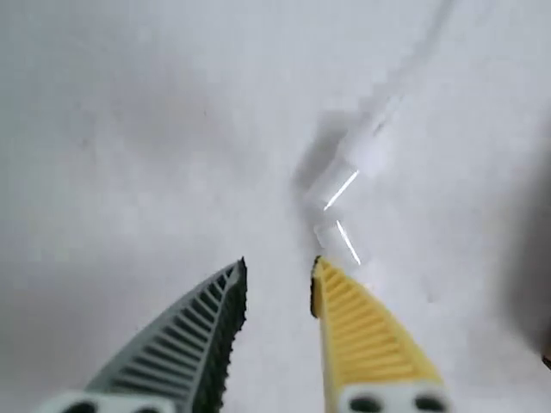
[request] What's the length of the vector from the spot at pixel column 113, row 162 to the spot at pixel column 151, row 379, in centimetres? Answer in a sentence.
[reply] Between the spot at pixel column 113, row 162 and the spot at pixel column 151, row 379, the distance is 13.6 centimetres.
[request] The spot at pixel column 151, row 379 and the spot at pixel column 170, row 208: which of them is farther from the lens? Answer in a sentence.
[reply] Of the pair the spot at pixel column 151, row 379 and the spot at pixel column 170, row 208, the one farther out is the spot at pixel column 170, row 208.
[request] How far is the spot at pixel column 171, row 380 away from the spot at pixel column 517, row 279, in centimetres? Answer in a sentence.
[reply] The actual distance between the spot at pixel column 171, row 380 and the spot at pixel column 517, row 279 is close to 18.8 centimetres.
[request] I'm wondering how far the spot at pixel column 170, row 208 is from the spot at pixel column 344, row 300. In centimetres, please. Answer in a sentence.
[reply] The real-world distance between the spot at pixel column 344, row 300 and the spot at pixel column 170, row 208 is approximately 11.3 centimetres.
